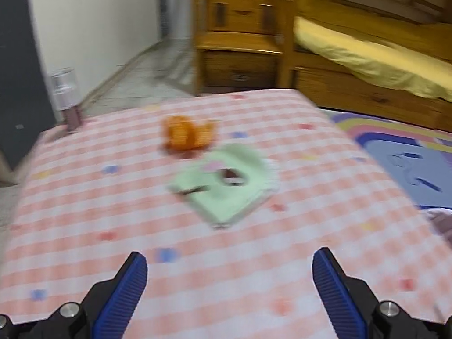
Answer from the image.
Would the small bottle seen at <66, 96> be on the left or right hand side of a person looking over the camera's shoulder? Return JSON. -> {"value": "left"}
Name the side of the small bottle seen at <66, 96> where the orange peel is, left or right. Return JSON. -> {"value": "right"}
